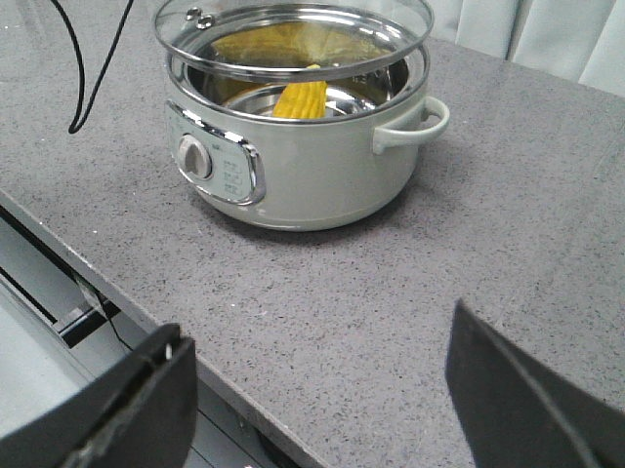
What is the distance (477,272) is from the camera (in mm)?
432

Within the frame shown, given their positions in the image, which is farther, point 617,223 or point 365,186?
point 617,223

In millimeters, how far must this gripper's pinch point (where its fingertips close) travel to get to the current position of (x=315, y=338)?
270

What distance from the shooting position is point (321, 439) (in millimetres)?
325

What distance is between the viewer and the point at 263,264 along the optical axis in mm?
435

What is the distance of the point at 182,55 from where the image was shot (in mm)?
403

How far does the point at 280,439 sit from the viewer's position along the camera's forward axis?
0.34 meters

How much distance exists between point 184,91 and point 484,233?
306mm

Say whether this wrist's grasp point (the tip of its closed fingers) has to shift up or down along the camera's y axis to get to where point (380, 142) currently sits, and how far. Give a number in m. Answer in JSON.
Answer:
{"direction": "up", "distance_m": 0.096}

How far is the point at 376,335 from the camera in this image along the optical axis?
38.3 cm

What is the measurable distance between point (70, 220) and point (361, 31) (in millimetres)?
350

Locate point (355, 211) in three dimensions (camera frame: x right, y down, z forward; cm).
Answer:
(4.2, -1.0, 43.2)

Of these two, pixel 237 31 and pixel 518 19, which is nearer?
pixel 237 31

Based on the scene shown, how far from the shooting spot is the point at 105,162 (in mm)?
537

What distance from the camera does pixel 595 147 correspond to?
1.883ft

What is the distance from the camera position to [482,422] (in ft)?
0.31

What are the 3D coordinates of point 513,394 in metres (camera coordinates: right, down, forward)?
(0.035, 0.029, 0.083)

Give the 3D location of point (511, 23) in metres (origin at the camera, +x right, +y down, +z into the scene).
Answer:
(0.291, -0.288, 0.701)

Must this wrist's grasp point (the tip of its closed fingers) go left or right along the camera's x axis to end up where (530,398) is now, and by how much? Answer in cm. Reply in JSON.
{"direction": "right", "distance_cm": 3.2}

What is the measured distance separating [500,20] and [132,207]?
579 millimetres

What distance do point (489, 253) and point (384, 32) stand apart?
0.24m

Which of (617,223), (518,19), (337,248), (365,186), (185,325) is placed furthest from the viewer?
(518,19)

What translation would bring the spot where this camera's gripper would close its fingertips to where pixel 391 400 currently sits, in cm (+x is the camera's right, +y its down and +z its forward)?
(5.5, 9.5, 22.9)

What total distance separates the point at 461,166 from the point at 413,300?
206 millimetres

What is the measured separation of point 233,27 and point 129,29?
0.38 m

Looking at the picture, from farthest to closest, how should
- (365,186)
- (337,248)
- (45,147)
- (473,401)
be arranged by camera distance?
(45,147) → (337,248) → (365,186) → (473,401)

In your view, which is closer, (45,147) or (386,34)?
(386,34)
